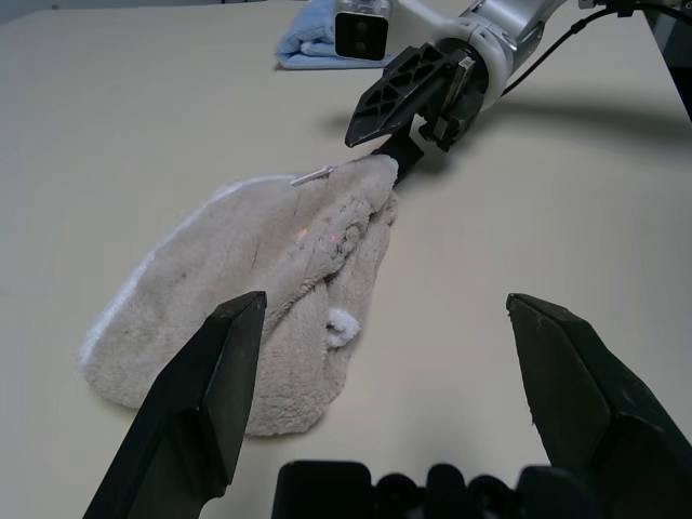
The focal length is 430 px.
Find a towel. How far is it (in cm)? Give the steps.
Location: (306, 243)
Opposite edges: (155, 249), (364, 315)
Apparent size = √((364 − 155)² + (315 − 249)²) = 219 px
Real size ≈ 13.0 cm
Distance = focal length × real size ÷ apparent size = 430 × 13.0 ÷ 219 = 25.5 cm
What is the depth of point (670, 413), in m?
0.189
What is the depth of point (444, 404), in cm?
20.3
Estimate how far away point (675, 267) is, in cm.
24.6
